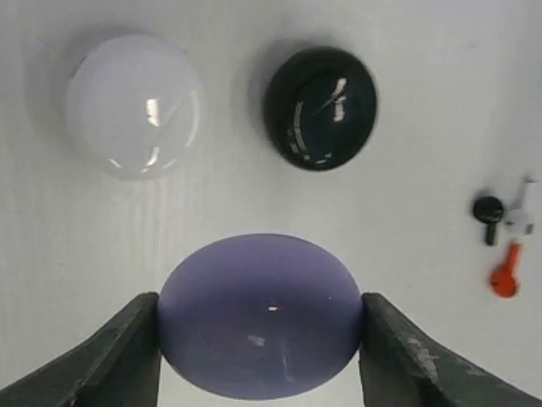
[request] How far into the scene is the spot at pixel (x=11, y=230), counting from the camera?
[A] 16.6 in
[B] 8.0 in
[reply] B
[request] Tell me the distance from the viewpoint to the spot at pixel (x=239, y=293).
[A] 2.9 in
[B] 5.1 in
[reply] B
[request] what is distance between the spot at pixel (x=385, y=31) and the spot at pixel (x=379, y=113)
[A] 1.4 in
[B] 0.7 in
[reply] A
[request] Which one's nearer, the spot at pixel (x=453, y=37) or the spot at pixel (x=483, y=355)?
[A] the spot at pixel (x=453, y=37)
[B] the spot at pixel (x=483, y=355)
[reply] A
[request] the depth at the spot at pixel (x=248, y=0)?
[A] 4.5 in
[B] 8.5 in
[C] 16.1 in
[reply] B
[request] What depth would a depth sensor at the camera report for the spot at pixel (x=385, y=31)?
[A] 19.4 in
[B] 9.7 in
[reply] B
